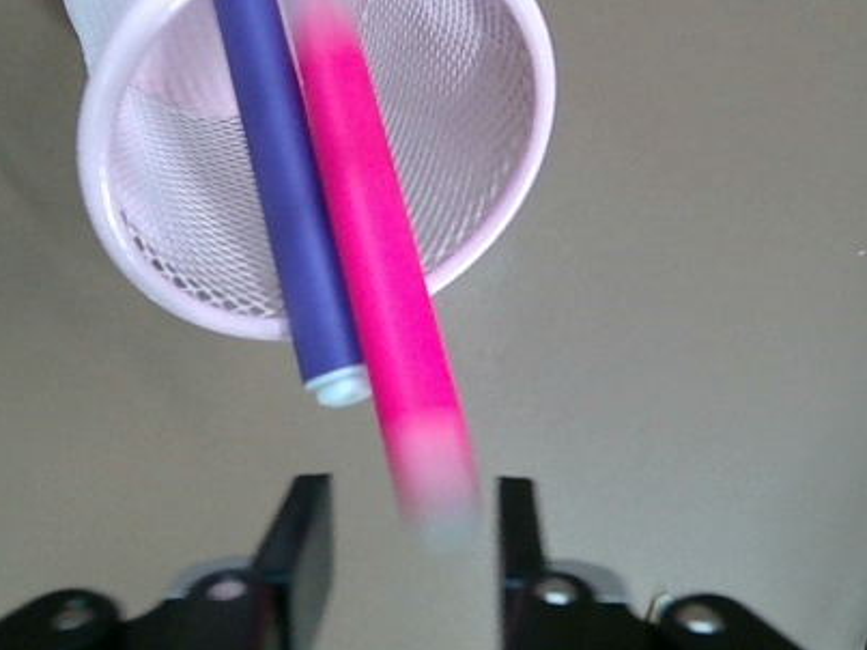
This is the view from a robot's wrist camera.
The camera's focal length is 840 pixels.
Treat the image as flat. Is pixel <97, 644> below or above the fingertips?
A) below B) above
A) below
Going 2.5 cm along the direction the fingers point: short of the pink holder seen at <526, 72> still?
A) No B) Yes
A) No
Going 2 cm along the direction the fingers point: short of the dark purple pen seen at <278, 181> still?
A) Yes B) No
B) No
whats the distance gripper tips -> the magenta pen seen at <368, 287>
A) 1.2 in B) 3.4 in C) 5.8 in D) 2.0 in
D) 2.0 in
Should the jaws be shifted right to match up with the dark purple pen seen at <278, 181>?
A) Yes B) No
B) No
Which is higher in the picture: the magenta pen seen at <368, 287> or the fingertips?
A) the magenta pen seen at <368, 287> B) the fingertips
A) the magenta pen seen at <368, 287>
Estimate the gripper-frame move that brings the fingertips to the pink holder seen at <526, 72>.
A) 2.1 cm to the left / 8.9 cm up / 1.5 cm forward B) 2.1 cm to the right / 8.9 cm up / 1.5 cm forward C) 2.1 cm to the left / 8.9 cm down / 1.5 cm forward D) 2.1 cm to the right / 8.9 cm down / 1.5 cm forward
B) 2.1 cm to the right / 8.9 cm up / 1.5 cm forward
